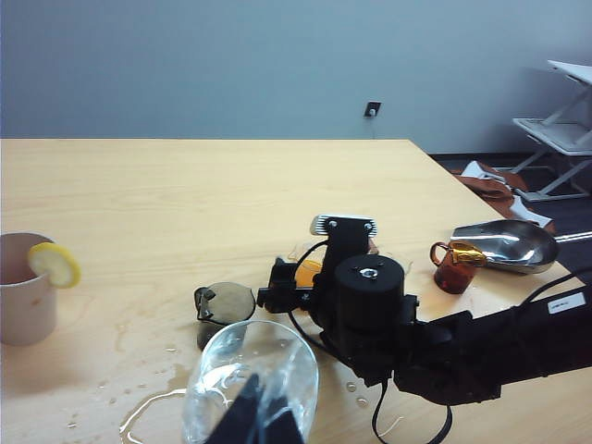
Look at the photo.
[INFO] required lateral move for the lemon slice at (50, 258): left
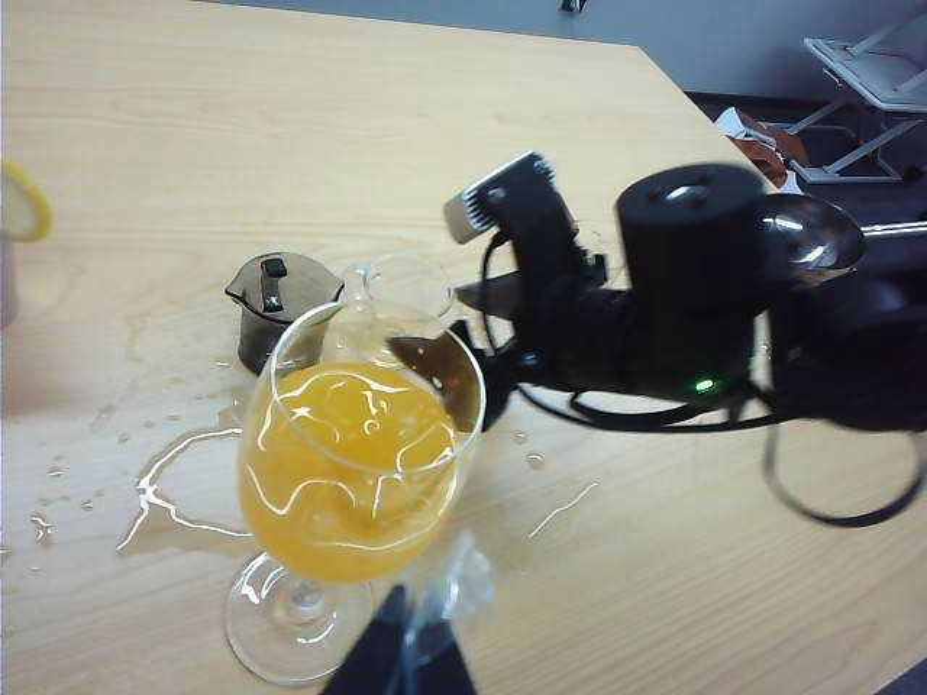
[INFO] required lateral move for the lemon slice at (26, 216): left
